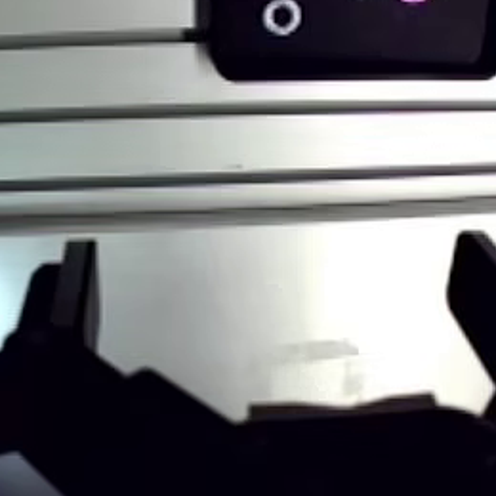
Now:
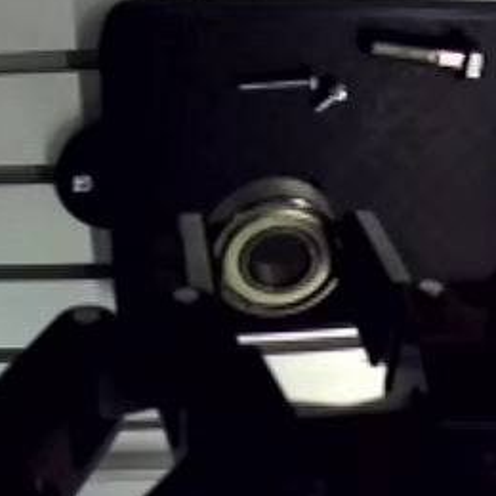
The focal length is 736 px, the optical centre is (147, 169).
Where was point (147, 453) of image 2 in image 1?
[220, 208]
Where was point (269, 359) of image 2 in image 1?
[319, 118]
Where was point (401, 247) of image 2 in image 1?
[409, 29]
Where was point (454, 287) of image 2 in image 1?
[452, 63]
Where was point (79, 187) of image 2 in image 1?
out of view
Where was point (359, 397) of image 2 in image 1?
[386, 159]
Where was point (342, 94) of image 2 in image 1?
out of view
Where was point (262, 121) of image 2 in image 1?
out of view
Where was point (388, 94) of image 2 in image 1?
out of view
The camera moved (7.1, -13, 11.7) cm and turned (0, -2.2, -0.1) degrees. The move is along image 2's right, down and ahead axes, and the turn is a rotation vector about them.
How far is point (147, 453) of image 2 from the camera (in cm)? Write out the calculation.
Same point in image 1: (220, 208)
Lens distortion: too large to triangulate
Estimated depth ≈ 38.8 cm
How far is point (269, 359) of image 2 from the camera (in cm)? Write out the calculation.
Same point in image 1: (319, 118)
Lens distortion: too large to triangulate
Estimated depth ≈ 35.9 cm
